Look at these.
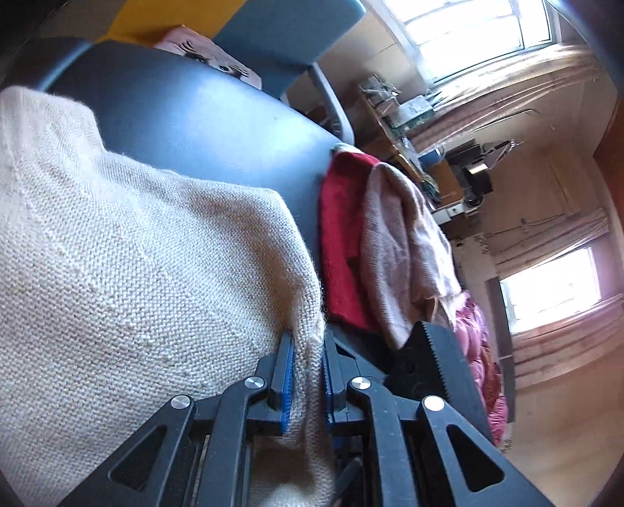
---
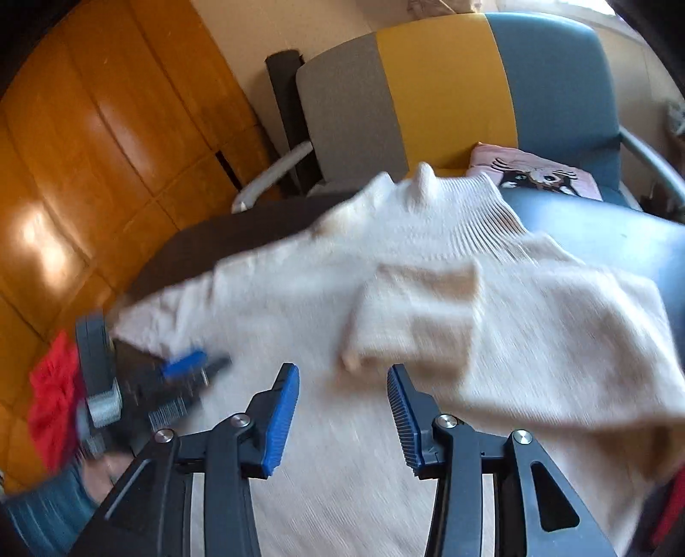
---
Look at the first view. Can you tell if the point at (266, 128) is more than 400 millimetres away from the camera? nope
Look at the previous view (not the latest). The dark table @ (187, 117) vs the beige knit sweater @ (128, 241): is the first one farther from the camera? yep
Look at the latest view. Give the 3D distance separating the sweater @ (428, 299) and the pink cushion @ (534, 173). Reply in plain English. Looks like 577 millimetres.
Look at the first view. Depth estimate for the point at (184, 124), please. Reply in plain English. Somewhere near 187 millimetres.
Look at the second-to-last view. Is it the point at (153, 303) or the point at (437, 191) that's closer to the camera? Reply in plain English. It looks like the point at (153, 303) is nearer.
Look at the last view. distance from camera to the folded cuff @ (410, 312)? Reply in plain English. Close to 180 millimetres.
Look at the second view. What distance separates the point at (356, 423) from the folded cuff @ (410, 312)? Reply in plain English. About 84 millimetres, straight-line.
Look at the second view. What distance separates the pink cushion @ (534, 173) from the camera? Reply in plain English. It's 460 millimetres away.
